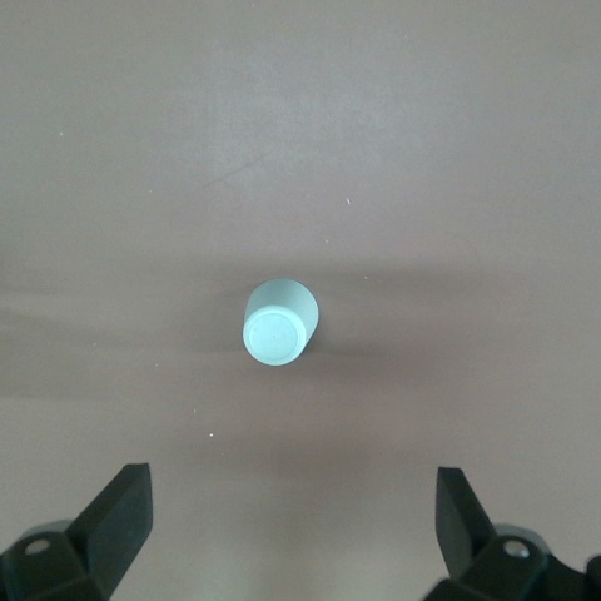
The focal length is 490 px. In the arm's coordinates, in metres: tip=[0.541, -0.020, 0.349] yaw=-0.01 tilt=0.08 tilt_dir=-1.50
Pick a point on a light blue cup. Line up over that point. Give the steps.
Light blue cup: pixel (282, 313)
Spot straight below the gripper: (315, 292)
Gap right in the image ≈ -0.028 m
Gap up in the image ≈ -0.004 m
Image right, in the arm's axes = (cos(yaw), sin(yaw)) = (cos(-0.01), sin(-0.01)) = (1.000, -0.010)
Image up, in the arm's axes = (-sin(yaw), cos(yaw)) = (0.010, 1.000)
Move = gap right · image right + gap up · image up = -0.028 · (1.000, -0.010) + (-0.004) · (0.010, 1.000) = (-0.028, -0.004) m
Target = tip + move = (0.541, -0.020) + (-0.028, -0.004) = (0.513, -0.024) m
Distance to move = √((-0.028)² + (-0.004)²) = 0.028 m
Lined up before the move (within 0.02 m)? 0.028 ≥ 0.02, so no
